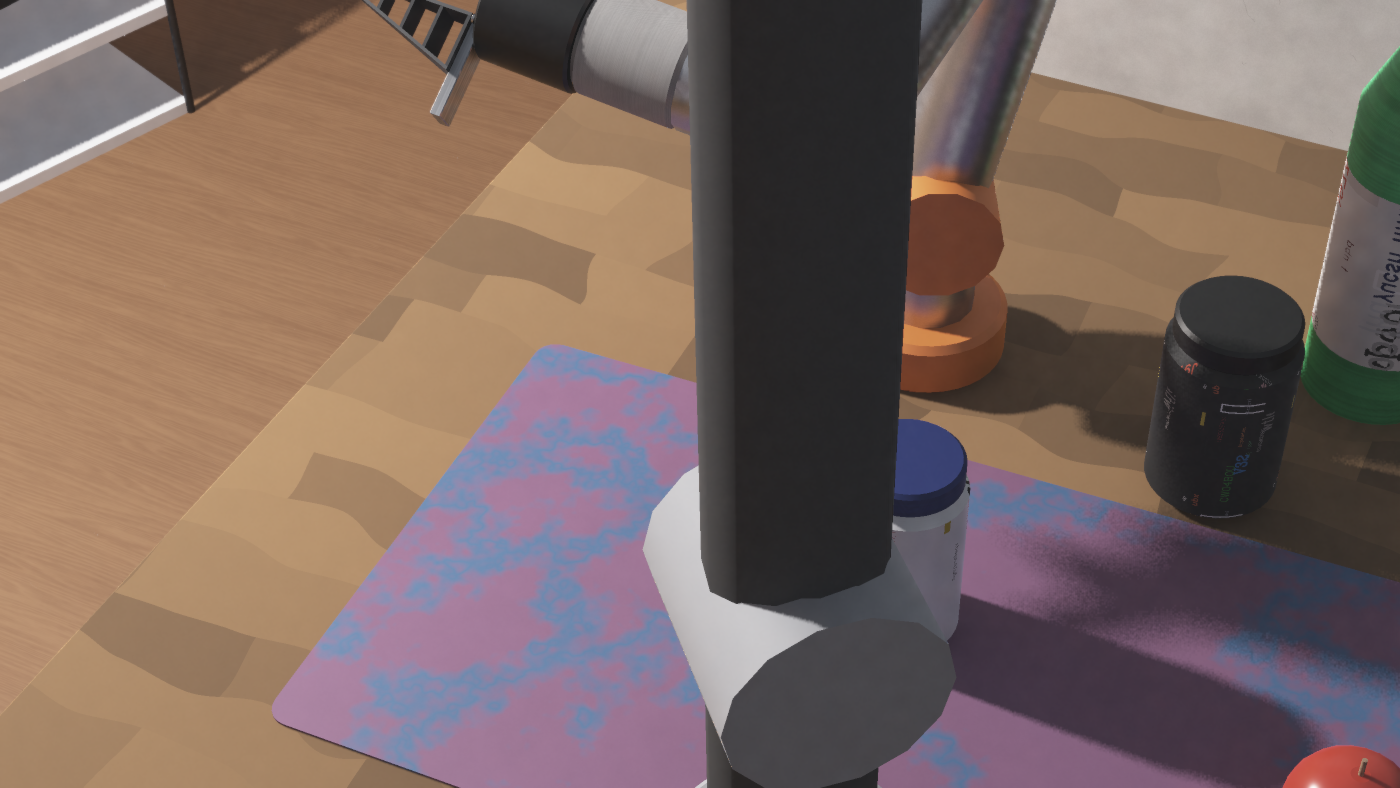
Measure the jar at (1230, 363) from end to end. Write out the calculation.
Real span ~ 13.0 cm
Edge pixels: (1200, 516), (1248, 277)
Span in pixels = sqrt((1248 - 1200)**2 + (516 - 277)**2) = 244 px
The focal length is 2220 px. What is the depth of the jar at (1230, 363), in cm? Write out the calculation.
Depth = focal length * real span / span in pixels = 2220 * 13.0 / 244 = 118.3 cm
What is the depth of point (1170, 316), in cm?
131.2
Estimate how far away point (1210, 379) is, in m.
1.122
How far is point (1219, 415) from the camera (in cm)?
113.2
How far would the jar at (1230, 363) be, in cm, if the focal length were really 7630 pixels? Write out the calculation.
Depth = focal length * real span / span in pixels = 7630 * 13.0 / 244 = 406.5 cm
